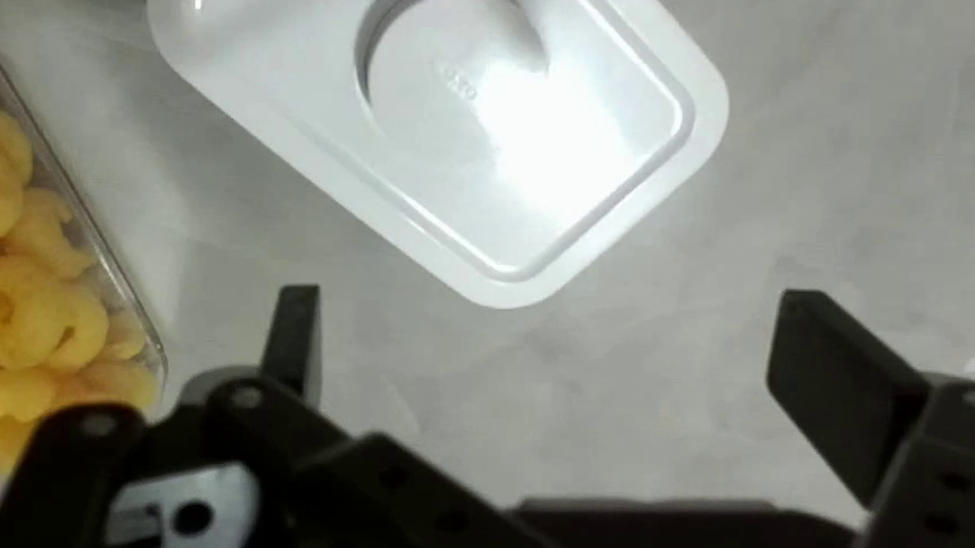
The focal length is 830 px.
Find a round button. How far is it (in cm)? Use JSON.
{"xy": [455, 40], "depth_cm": 27.1}
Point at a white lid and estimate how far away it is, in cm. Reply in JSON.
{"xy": [404, 11], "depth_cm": 26.6}
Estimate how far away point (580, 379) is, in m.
0.345
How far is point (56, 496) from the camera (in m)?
0.094
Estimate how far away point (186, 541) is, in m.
0.113
